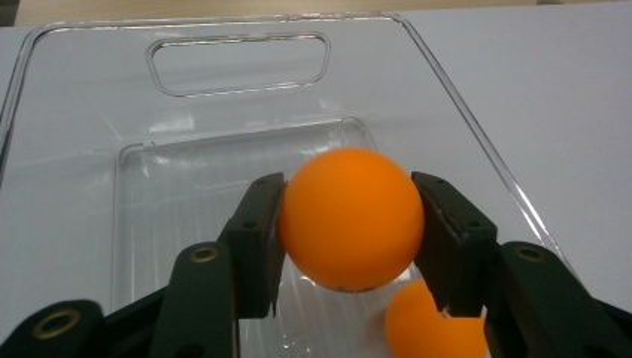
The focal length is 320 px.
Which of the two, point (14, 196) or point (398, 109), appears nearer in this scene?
point (14, 196)

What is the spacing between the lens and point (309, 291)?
164 millimetres

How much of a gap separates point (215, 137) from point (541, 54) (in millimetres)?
301

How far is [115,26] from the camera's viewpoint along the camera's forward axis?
0.422ft

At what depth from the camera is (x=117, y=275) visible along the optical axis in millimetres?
156

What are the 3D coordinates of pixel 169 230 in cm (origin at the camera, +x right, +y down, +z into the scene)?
(-7.7, 2.7, 17.0)

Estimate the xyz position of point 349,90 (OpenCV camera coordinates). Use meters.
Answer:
(0.025, -0.066, 0.240)

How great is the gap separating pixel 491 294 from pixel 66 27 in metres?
0.165

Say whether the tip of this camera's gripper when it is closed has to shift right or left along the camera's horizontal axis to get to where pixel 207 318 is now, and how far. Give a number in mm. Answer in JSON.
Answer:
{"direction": "left", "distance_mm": 27}

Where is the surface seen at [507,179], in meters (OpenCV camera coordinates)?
(0.129, 0.000, 0.217)

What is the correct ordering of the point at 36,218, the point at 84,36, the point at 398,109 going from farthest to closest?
1. the point at 398,109
2. the point at 36,218
3. the point at 84,36

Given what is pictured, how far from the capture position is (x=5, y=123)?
0.102m

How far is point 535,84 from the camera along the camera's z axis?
0.899 ft

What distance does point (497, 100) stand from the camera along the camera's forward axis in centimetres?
25.7

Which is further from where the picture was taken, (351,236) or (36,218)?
(36,218)

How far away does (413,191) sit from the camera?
7.5cm

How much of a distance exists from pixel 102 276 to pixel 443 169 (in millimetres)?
204

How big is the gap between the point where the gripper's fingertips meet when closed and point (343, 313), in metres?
0.076

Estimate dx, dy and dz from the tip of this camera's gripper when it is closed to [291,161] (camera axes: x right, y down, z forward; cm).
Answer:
(-2.5, -1.8, 8.8)

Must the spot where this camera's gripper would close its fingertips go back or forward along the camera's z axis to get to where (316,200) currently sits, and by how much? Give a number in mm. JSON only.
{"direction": "back", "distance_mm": 41}

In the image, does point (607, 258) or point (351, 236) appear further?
point (607, 258)

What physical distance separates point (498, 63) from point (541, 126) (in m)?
0.070

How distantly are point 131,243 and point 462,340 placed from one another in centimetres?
15.6

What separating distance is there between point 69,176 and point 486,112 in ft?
0.923

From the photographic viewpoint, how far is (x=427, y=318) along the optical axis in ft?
0.395

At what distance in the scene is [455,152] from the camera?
0.733 feet

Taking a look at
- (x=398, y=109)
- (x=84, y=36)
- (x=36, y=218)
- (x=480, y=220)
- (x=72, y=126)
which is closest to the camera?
(x=480, y=220)
